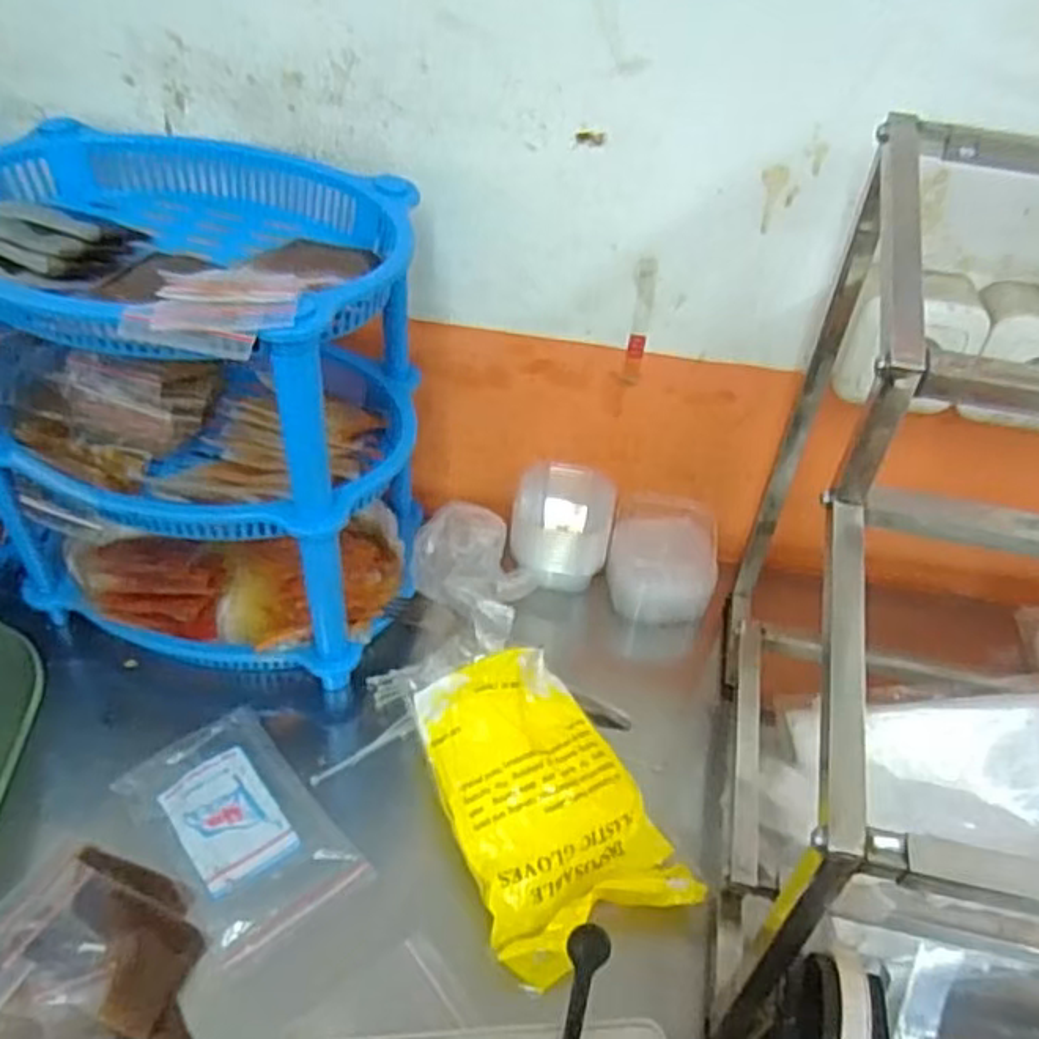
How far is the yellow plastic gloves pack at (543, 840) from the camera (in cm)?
56.7
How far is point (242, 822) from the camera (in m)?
0.564
